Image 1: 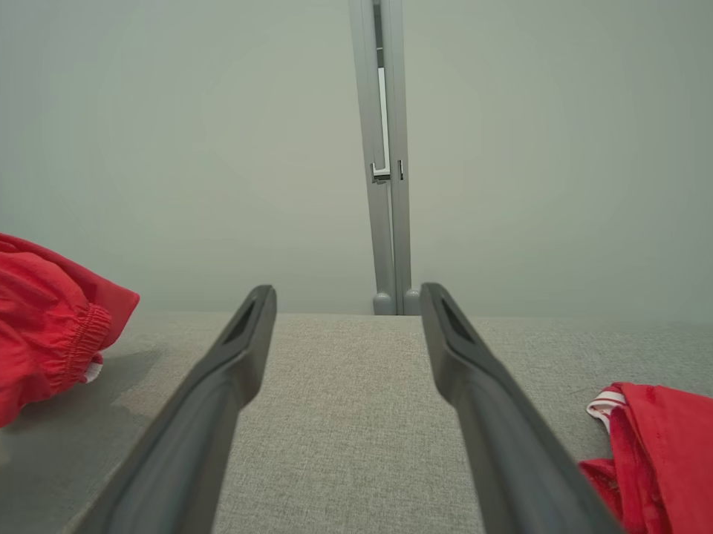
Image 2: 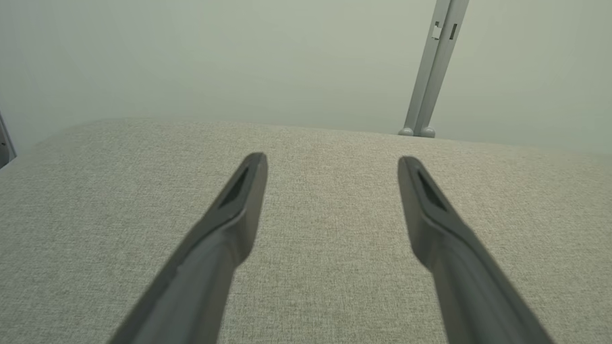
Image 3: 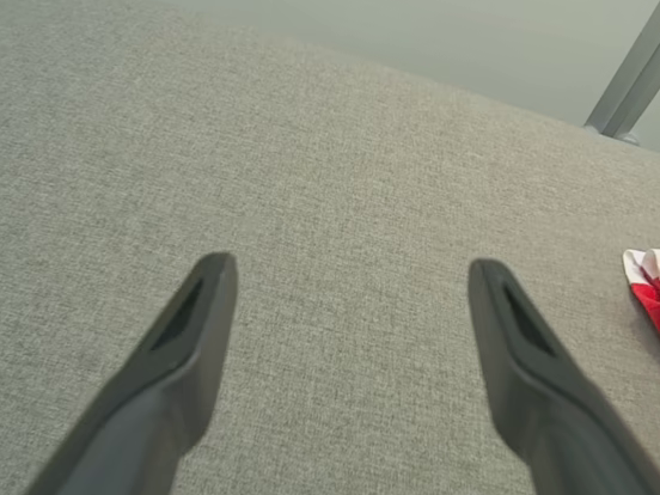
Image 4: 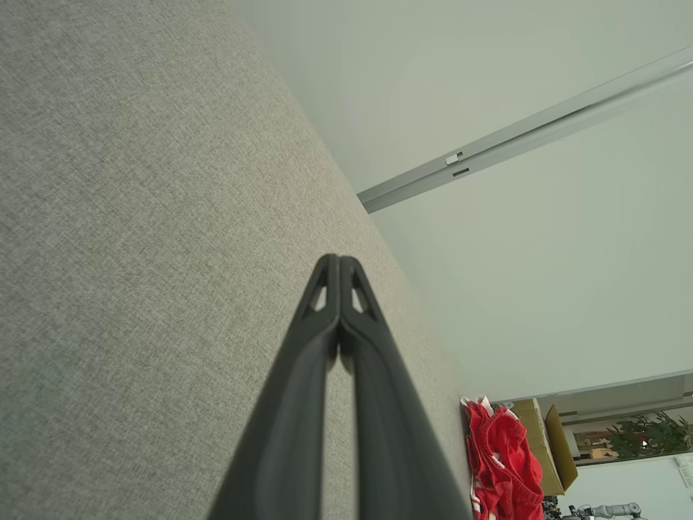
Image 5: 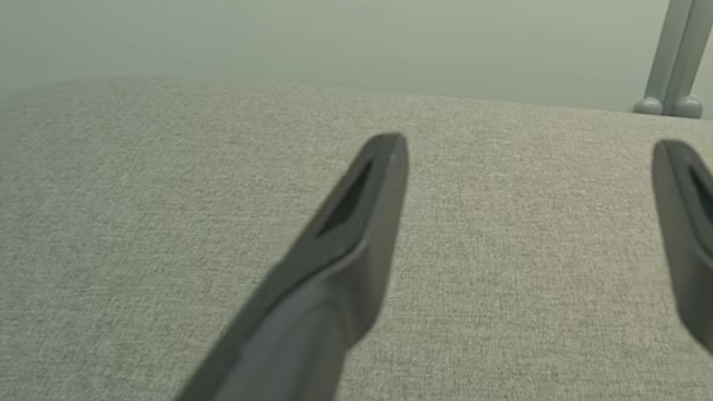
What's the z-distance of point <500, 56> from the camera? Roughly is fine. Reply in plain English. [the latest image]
The camera sees point <500, 56> at a depth of 70 centimeters.

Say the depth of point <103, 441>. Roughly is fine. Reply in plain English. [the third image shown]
Looking through the camera, point <103, 441> is about 7 centimeters away.

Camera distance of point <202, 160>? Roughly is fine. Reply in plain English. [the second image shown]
In camera coordinates, point <202, 160> has a depth of 35 centimeters.

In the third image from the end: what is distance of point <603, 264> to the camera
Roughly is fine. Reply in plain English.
As far as I can tell, point <603, 264> is 30 centimeters from the camera.

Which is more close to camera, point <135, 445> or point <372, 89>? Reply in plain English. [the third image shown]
Measured from the camera, the closer of point <135, 445> and point <372, 89> is point <135, 445>.

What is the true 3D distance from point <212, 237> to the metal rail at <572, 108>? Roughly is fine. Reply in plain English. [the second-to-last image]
In the real scene, point <212, 237> and the metal rail at <572, 108> are separated by 68 centimeters, point to point.

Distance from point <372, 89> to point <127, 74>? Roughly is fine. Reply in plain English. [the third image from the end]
Taking depth into account, point <127, 74> and point <372, 89> are 15 centimeters apart.

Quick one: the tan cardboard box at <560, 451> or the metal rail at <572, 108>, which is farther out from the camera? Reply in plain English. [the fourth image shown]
Of the two, the metal rail at <572, 108> and the tan cardboard box at <560, 451>, the farther is the tan cardboard box.

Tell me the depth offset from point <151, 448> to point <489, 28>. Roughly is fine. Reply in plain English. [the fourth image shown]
The distance from the camera to point <489, 28> exceeds that to point <151, 448> by 40 centimeters.

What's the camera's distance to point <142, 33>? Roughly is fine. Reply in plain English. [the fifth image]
The z-distance from the camera to point <142, 33> is 68 centimeters.

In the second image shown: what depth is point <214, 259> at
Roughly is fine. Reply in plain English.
The image puts point <214, 259> at a depth of 8 centimeters.

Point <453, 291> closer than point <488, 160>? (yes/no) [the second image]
yes

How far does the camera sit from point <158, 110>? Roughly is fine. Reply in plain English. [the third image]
Looking through the camera, point <158, 110> is about 30 centimeters away.

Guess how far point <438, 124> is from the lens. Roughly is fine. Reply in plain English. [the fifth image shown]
The range from the camera to point <438, 124> is 40 centimeters.

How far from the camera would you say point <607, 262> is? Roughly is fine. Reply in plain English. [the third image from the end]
The camera is separated from point <607, 262> by 31 centimeters.

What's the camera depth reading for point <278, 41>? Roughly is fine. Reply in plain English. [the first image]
In camera coordinates, point <278, 41> has a depth of 55 centimeters.

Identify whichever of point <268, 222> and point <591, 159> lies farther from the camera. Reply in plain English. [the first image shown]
Between point <268, 222> and point <591, 159>, the one lying at greater depth is point <268, 222>.

